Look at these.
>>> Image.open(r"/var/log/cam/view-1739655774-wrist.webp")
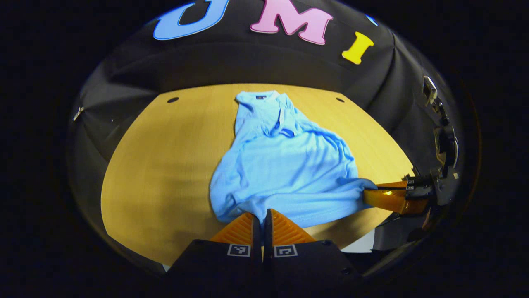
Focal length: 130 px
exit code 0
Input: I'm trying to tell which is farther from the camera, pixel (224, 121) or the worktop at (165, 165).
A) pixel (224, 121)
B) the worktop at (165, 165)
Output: A
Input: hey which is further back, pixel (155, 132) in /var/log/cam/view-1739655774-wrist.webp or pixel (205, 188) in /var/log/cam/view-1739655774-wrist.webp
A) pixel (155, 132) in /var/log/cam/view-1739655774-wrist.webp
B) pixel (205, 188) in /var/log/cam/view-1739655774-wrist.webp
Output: A
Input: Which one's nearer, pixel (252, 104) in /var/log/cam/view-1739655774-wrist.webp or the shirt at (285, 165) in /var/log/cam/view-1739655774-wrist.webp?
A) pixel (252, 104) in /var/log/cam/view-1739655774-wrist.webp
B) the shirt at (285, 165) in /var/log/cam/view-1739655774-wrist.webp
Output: B
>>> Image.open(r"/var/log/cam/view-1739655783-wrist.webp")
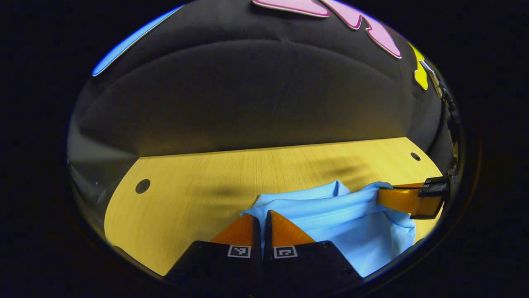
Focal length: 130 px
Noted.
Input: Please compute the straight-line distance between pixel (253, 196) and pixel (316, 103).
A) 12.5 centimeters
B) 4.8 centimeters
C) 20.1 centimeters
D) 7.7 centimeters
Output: C
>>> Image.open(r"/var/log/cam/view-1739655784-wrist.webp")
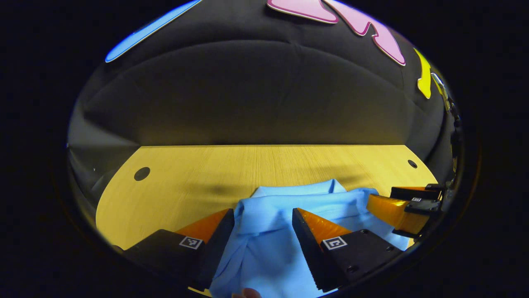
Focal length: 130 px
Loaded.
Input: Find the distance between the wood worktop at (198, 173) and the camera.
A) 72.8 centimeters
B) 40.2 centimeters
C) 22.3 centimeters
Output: C
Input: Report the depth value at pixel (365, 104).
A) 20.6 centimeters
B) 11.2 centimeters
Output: A
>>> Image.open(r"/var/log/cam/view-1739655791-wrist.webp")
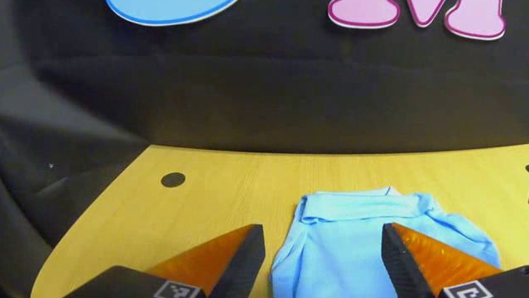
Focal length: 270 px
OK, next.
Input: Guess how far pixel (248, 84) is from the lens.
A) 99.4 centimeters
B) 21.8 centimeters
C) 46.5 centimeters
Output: C
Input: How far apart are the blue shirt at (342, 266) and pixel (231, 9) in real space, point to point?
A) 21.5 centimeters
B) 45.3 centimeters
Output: B
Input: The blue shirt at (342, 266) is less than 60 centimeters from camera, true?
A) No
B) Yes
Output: B
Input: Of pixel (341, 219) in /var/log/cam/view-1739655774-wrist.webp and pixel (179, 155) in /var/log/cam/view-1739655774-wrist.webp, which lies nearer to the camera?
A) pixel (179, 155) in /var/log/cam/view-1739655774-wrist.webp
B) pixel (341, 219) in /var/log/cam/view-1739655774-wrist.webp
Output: B
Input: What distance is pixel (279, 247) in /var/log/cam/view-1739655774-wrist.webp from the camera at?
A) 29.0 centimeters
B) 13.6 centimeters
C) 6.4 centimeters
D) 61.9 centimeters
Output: C
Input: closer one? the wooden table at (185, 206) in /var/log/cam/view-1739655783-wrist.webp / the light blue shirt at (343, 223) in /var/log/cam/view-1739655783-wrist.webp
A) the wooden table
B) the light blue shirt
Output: B
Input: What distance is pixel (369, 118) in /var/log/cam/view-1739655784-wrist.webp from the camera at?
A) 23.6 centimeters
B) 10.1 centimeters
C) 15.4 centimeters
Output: A
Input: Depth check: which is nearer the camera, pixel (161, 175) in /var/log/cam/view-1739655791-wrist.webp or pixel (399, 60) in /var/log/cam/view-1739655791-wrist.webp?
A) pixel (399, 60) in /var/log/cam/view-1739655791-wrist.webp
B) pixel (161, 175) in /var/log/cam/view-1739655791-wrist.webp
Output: A
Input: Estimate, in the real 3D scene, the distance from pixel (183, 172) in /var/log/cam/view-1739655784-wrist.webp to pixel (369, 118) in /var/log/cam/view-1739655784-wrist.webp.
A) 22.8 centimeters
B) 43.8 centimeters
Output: B
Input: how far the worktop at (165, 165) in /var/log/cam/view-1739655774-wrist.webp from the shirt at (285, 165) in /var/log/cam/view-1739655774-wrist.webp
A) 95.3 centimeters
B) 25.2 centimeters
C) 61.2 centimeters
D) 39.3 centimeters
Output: B
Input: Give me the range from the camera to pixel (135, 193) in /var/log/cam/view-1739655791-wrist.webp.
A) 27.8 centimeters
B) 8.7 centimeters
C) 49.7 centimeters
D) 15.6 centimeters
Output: C
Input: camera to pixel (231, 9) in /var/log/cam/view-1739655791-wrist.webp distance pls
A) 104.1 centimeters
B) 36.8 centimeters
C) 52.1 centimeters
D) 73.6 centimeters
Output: B
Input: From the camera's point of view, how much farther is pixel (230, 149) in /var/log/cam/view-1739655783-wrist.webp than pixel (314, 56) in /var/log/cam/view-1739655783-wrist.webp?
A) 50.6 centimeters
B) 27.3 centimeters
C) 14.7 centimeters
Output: C
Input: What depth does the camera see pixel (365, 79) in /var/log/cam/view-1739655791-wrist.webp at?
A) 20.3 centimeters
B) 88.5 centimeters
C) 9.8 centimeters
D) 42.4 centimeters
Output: D
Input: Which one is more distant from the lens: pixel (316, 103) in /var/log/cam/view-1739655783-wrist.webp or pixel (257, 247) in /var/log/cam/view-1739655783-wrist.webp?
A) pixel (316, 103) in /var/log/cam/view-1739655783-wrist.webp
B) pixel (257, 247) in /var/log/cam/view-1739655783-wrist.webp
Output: A
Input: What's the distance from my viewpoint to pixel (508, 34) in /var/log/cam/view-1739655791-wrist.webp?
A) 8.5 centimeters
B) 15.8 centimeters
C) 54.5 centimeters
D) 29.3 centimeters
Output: D
